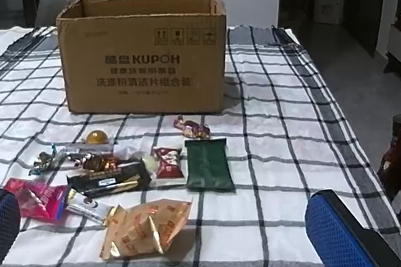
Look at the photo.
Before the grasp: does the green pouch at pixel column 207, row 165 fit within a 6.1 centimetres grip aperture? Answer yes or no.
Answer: Yes.
